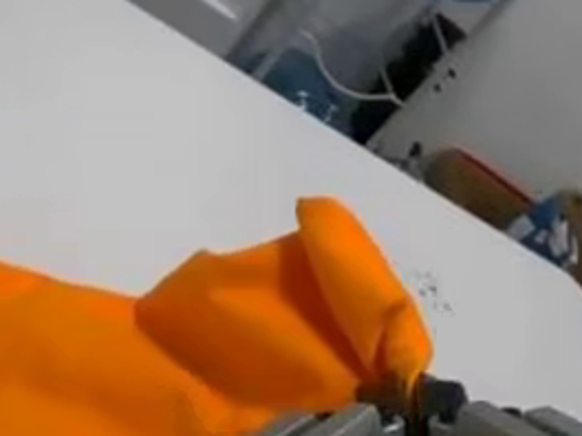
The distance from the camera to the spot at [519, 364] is 593 mm.
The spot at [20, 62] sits 452 mm from the camera.
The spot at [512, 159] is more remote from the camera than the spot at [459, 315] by 1668 mm.
